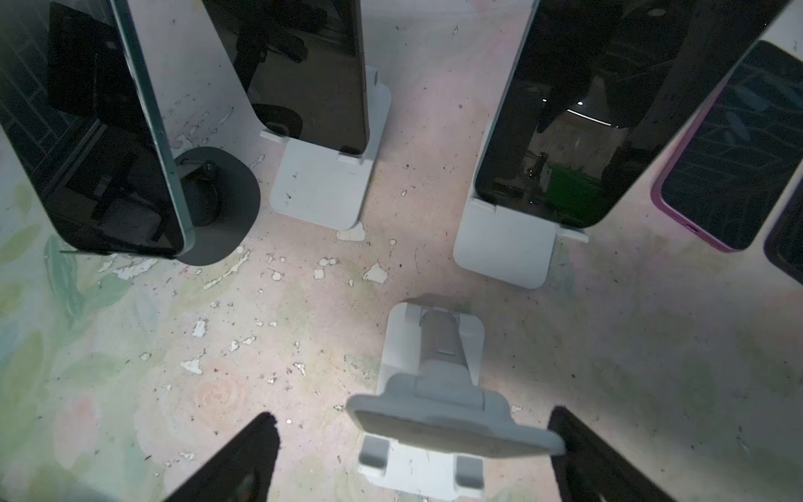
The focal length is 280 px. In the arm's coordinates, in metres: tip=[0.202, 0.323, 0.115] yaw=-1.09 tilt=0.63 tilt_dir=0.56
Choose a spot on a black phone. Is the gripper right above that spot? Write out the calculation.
Black phone: pixel (291, 42)
Spot straight below the gripper: (405, 423)
Gap right in the picture ≈ -0.053 m
Gap up in the picture ≈ 0.149 m
Picture right, in the arm's axes = (cos(yaw), sin(yaw)) = (cos(-1.09), sin(-1.09)) = (0.462, -0.887)
Picture up, in the arm's axes = (-sin(yaw), cos(yaw)) = (0.887, 0.462)
Move = gap right × picture right + gap up × picture up = -0.053 × (0.462, -0.887) + 0.149 × (0.887, 0.462) = (0.108, 0.116) m
Goal = tip + move = (0.202, 0.323) + (0.108, 0.116) = (0.310, 0.439) m
Distance to move = √(0.108² + 0.116²) = 0.158 m
Lined up (within 0.02 m)? 0.158 ≥ 0.02, so no
